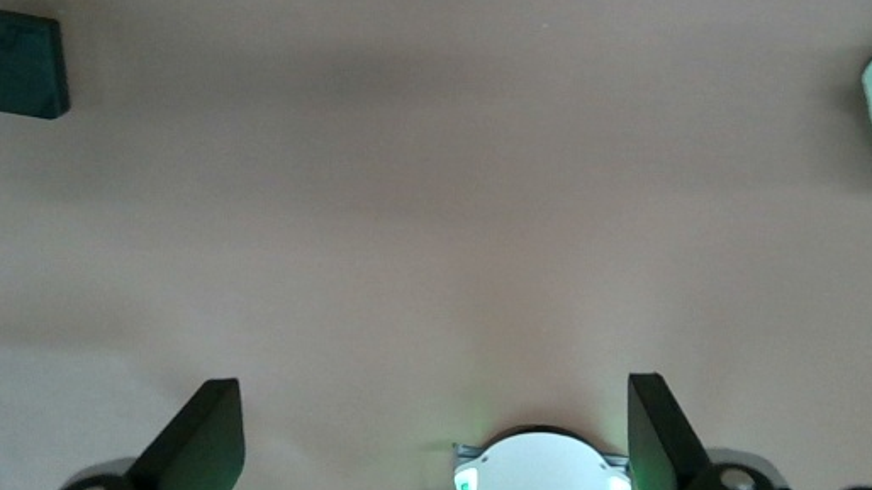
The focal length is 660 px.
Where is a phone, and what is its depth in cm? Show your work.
Pixel: (16, 60)
Edge pixels: (6, 11), (19, 114)
Apparent span = √((19 − 6)² + (114 − 11)²) = 104 px
Real span ≈ 8.4 cm
Depth = focal length × real span / apparent span = 660 × 8.4 / 104 = 53.3 cm
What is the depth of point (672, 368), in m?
0.63
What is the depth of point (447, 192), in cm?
56.2
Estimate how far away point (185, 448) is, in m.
0.12
